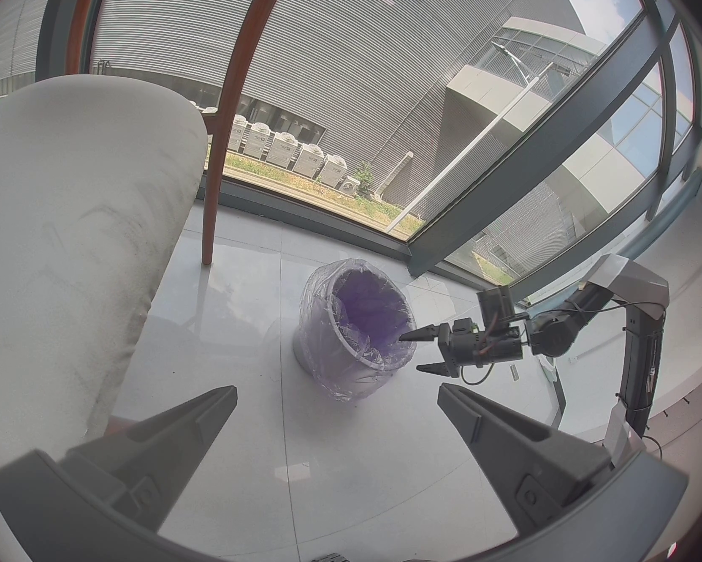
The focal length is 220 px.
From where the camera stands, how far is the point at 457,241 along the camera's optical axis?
33.33 inches

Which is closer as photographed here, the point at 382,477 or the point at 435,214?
the point at 382,477

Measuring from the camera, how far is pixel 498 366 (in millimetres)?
1144

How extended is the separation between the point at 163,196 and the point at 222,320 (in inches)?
17.21

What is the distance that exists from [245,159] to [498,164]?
0.911 meters

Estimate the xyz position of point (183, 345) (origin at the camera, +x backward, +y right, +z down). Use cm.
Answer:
(-37.8, -35.2, 13.7)

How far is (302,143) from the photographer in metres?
0.599

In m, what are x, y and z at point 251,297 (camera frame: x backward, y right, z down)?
(-0.530, -0.256, 0.042)

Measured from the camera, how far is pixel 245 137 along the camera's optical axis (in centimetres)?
53.7

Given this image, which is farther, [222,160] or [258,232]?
[258,232]

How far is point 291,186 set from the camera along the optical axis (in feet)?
2.345

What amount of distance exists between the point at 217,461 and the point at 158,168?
1.603ft

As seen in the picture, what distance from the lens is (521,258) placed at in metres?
1.415

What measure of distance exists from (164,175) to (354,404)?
615 millimetres

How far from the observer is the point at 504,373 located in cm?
114.4

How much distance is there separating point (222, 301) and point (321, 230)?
1.481 feet

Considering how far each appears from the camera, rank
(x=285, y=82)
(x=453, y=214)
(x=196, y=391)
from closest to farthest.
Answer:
(x=196, y=391) < (x=285, y=82) < (x=453, y=214)

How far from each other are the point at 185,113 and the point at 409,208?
86.1cm

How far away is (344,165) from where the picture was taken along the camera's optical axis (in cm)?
68.7

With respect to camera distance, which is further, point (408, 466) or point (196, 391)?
point (408, 466)

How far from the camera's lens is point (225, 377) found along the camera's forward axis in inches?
15.69

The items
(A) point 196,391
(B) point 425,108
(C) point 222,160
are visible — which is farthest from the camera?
(B) point 425,108

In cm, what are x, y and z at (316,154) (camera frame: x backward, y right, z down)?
(-63.9, -10.6, -40.5)
